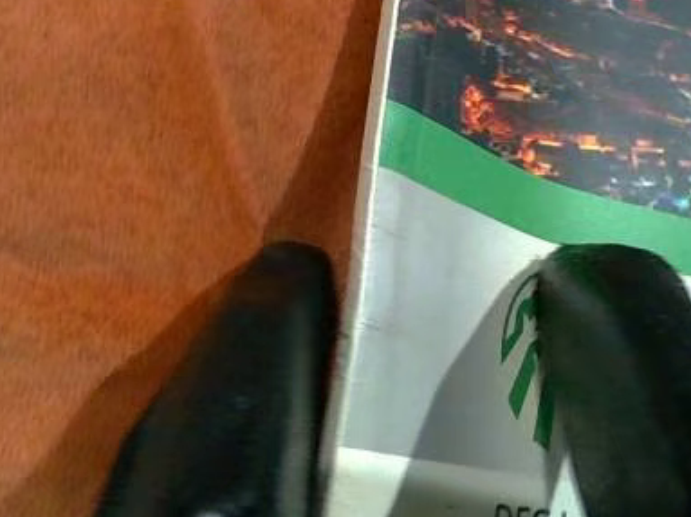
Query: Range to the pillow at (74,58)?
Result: Depth: 0.102 metres.
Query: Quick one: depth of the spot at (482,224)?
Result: It's roughly 0.102 metres from the lens.
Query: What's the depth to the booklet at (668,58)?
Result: 0.121 metres or so.
